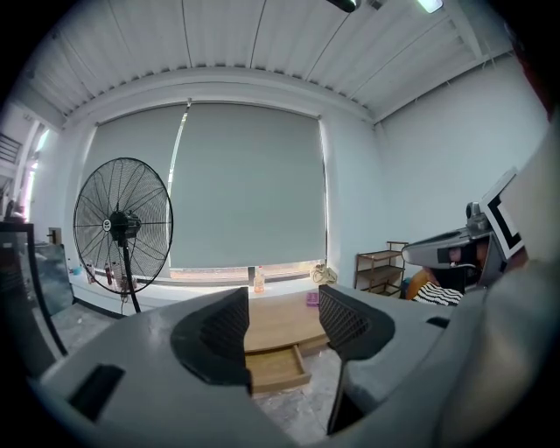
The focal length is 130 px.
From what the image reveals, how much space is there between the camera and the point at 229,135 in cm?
124.4

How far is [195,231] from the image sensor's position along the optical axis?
3.726ft

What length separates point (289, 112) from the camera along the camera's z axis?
4.803ft

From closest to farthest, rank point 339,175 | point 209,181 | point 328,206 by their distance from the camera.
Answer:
point 209,181, point 339,175, point 328,206

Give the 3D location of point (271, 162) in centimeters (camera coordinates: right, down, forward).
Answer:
(-10.3, -65.9, 137.5)

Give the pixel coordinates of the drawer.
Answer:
[276,369]

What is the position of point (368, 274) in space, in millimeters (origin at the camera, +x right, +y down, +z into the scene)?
(1047, 626, 1342)

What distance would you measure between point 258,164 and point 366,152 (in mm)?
1522

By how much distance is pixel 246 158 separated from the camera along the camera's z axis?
1.295 meters

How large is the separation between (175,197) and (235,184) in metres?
0.624

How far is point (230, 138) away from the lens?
1.247m

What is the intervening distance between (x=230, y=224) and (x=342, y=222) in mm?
1176

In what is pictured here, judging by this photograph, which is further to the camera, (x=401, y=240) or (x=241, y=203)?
(x=401, y=240)

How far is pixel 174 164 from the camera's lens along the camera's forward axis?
3.524 ft

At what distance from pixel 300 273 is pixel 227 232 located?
3.274ft

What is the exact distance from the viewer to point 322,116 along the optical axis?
1537 mm

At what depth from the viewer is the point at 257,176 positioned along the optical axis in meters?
1.326

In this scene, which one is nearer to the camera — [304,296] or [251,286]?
[304,296]
